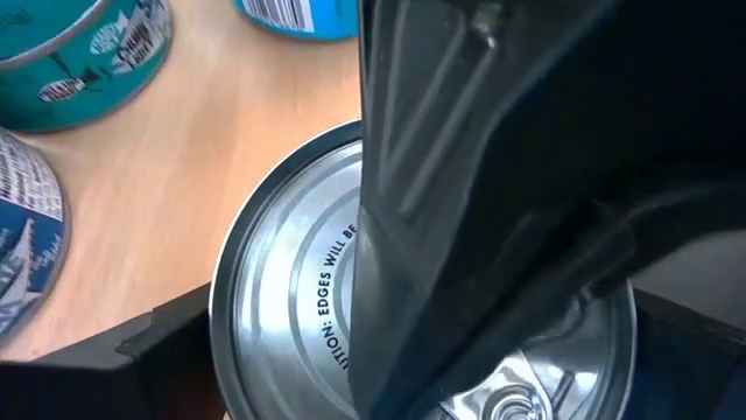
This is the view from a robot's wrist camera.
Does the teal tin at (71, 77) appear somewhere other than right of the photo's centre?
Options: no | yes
yes
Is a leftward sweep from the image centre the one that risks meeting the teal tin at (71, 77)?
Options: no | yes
yes
